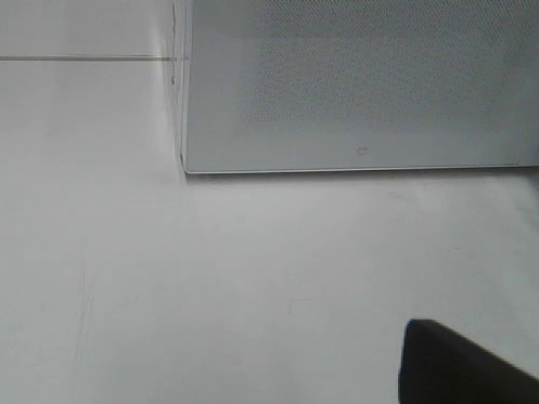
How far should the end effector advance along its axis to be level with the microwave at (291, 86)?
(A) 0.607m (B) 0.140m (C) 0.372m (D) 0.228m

(C) 0.372m

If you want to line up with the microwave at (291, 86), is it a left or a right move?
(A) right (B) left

(A) right

